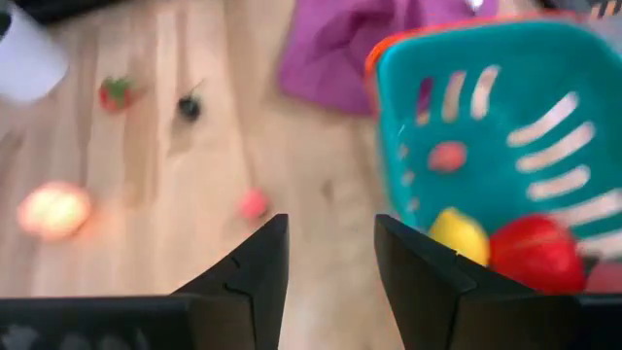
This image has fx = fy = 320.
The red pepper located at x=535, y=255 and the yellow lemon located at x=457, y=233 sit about 0.049 meters from each other.
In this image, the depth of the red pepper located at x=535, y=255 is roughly 0.211 meters.
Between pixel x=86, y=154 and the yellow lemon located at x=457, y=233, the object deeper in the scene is pixel x=86, y=154.
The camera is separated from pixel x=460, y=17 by 0.337 meters.
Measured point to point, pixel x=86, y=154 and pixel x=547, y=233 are 0.454 meters apart.
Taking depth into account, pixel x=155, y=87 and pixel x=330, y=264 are 0.305 meters apart.
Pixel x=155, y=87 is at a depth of 0.395 meters.
